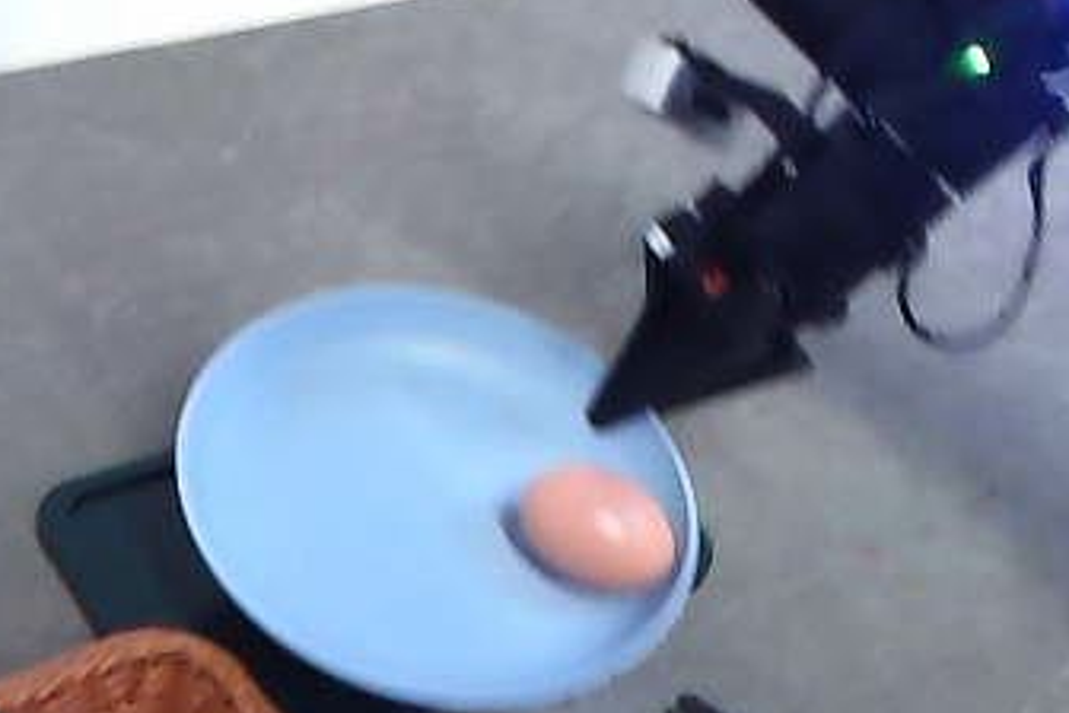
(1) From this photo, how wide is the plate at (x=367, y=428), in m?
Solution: ~0.221 m
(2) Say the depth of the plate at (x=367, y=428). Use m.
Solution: ~0.665 m
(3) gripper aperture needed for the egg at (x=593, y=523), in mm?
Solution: ~63 mm
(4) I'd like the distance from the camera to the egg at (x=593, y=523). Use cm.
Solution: ~59.4 cm
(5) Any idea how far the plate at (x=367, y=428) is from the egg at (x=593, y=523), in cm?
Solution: ~12.2 cm
